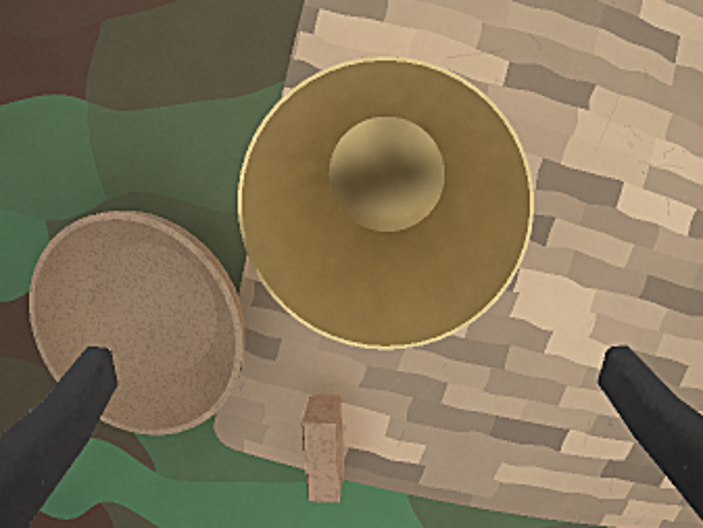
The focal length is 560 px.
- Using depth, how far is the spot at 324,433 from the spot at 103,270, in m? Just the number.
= 0.16
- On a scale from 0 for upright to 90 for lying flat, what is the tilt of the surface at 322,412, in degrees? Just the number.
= 0
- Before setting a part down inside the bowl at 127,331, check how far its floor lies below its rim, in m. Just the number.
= 0.03
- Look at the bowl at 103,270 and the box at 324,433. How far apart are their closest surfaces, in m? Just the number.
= 0.04
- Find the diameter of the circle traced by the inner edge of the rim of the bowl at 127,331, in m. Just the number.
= 0.12
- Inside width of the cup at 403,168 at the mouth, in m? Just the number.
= 0.10
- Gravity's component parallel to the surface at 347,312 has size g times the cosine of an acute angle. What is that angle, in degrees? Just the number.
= 8
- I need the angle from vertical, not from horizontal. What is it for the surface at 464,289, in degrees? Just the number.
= 8
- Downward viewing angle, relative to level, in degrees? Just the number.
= 74
